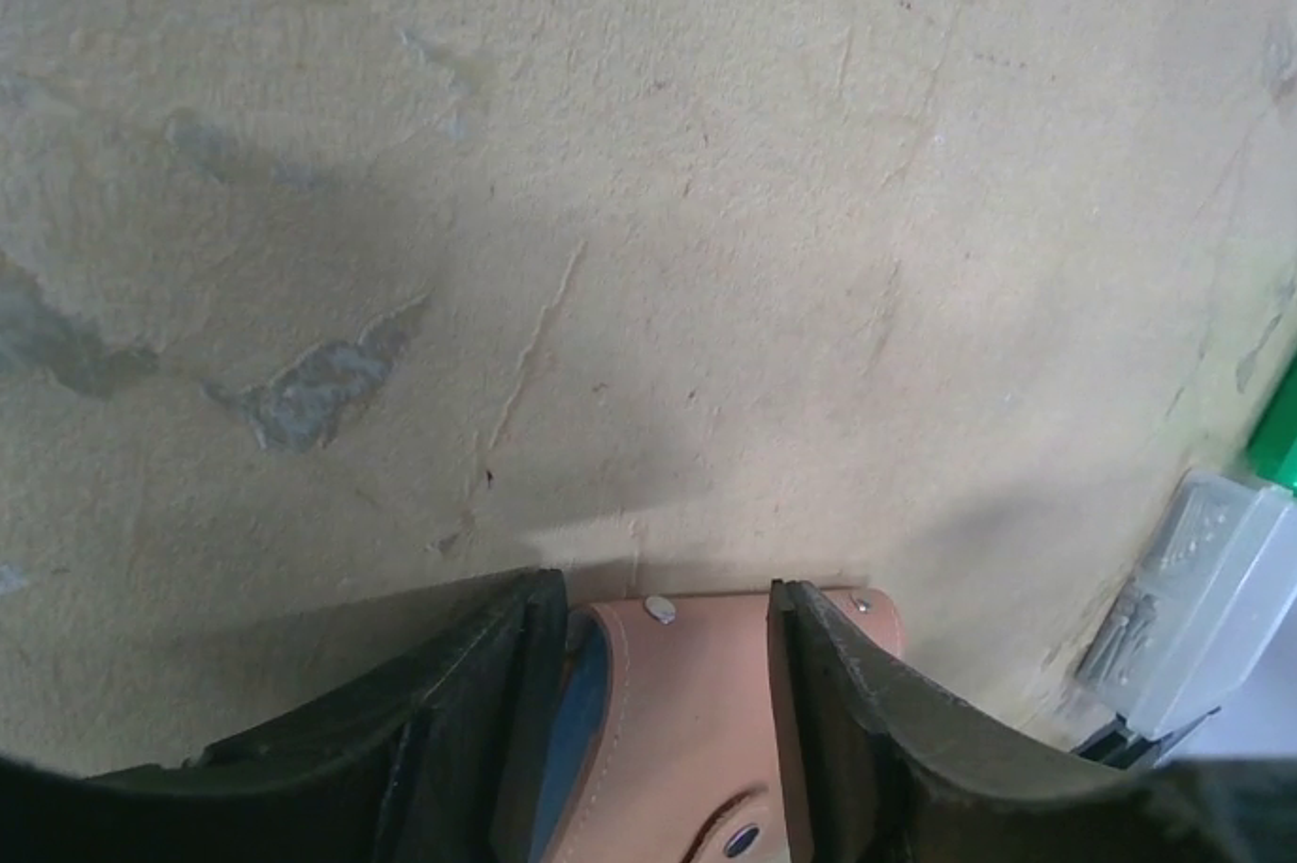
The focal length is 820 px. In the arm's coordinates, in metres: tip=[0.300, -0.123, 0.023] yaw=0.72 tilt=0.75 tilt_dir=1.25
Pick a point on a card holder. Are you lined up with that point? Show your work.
Card holder: pixel (687, 737)
Going straight down, the gripper lands at: (610, 547)
Gap right in the picture: about 0.002 m
Gap up in the picture: about -0.035 m
Picture right, in the arm's axes = (cos(yaw), sin(yaw)) = (cos(0.72), sin(0.72)) = (0.752, 0.659)
Picture up, in the arm's axes = (-sin(yaw), cos(yaw)) = (-0.659, 0.752)
Move = gap right * picture right + gap up * picture up = 0.002 * (0.752, 0.659) + (-0.035) * (-0.659, 0.752) = (0.025, -0.025) m
Target = tip + move = (0.300, -0.123) + (0.025, -0.025) = (0.325, -0.148) m
Length of the move = sqrt(0.025^2 + (-0.025)^2) = 0.035 m
Lined up (within 0.02 m)? 0.035 >= 0.02, so no
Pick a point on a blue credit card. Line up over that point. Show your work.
Blue credit card: pixel (570, 743)
Going straight down, the gripper lands at: (610, 547)
Gap right in the picture: about -0.020 m
Gap up in the picture: about -0.026 m
Picture right, in the arm's axes = (cos(yaw), sin(yaw)) = (cos(0.72), sin(0.72)) = (0.752, 0.659)
Picture up, in the arm's axes = (-sin(yaw), cos(yaw)) = (-0.659, 0.752)
Move = gap right * picture right + gap up * picture up = -0.020 * (0.752, 0.659) + (-0.026) * (-0.659, 0.752) = (0.002, -0.033) m
Target = tip + move = (0.300, -0.123) + (0.002, -0.033) = (0.302, -0.156) m
Length of the move = sqrt(0.002^2 + (-0.033)^2) = 0.033 m
Lined up to begin with (within 0.02 m)? 0.033 >= 0.02, so no
